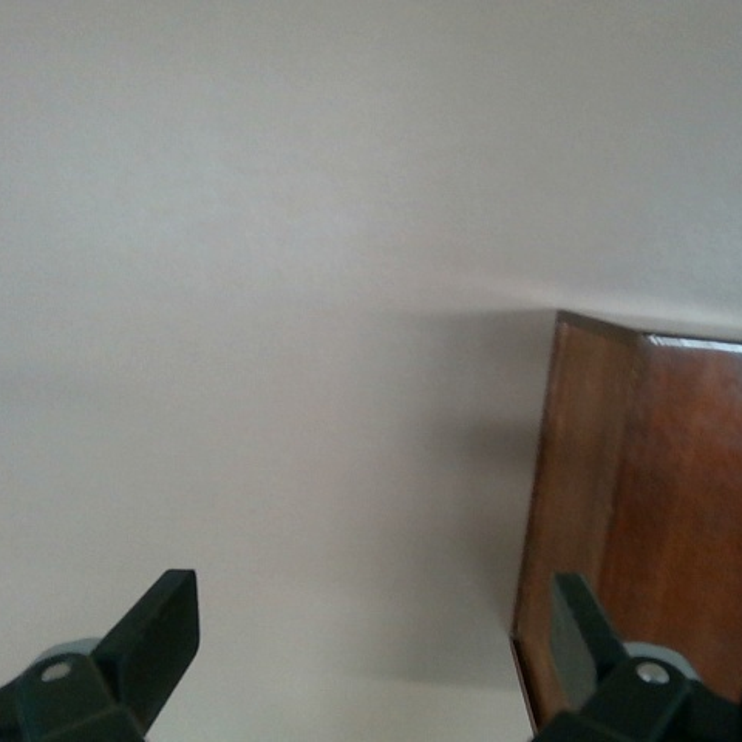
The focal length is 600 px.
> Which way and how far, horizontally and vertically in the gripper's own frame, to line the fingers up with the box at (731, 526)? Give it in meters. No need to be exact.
0.21 m right, 0.05 m down
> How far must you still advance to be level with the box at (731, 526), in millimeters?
211 mm
